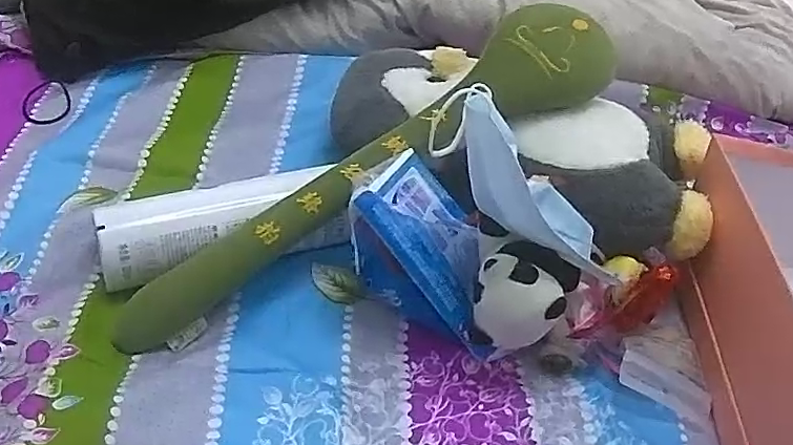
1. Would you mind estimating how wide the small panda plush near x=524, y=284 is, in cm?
roughly 6.0 centimetres
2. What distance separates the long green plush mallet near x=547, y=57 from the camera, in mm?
The camera is 604 millimetres from the long green plush mallet near x=547, y=57.
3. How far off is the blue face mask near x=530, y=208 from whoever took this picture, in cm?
The blue face mask near x=530, y=208 sits about 48.4 centimetres away.
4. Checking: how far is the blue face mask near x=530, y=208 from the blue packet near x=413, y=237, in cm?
I'd say 7.8 centimetres.
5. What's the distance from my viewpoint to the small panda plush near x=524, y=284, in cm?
About 48.8 centimetres.
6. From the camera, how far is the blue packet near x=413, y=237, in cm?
50.6 centimetres.
